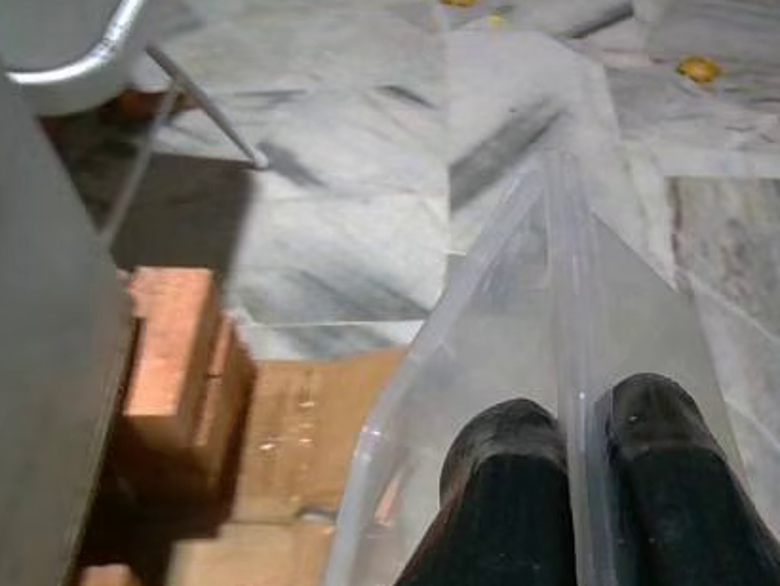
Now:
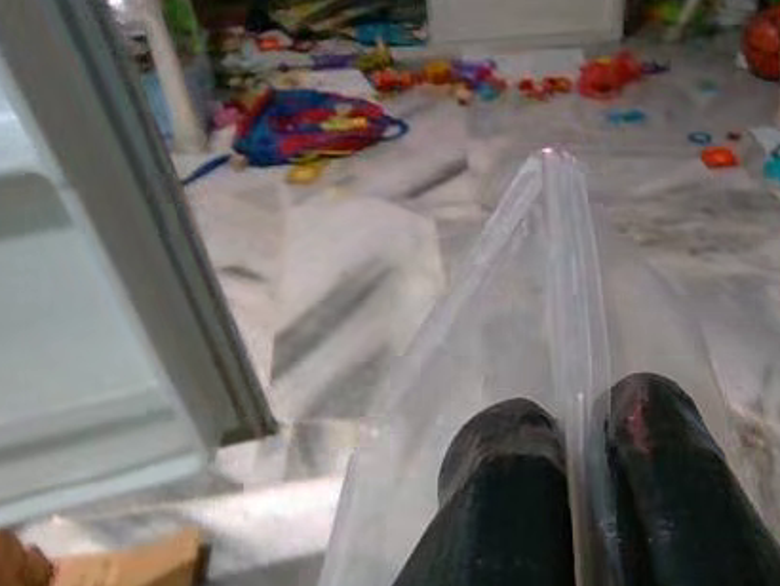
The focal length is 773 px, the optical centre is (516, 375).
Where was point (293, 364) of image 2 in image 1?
[472, 197]
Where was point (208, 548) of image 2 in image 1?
hidden
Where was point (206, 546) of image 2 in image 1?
hidden
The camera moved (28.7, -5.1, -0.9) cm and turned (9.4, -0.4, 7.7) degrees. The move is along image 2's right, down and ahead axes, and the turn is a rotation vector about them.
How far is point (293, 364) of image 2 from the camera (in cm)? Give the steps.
In image 1: (472, 197)
Lens distortion: small
Corrected for the turn = (472, 197) rotated by (-9.4, 0.4, -7.7) degrees = (464, 333)
Disparity in x = 464 - 293 = 171 px
Pixels from centre = 464 - 516 = -52 px
Depth = (focal length × move right - pixels from centre × move ahead) / disparity = (773 × 28.7 - (-52) × (-0.9)) / 171 = (22185.1 - 46.8) / 171 = 22138.3 / 171 = 129.5 cm
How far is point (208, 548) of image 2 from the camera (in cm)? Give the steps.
In image 1: hidden, so can't triangulate
Depth by eye ≈ 103.1 cm
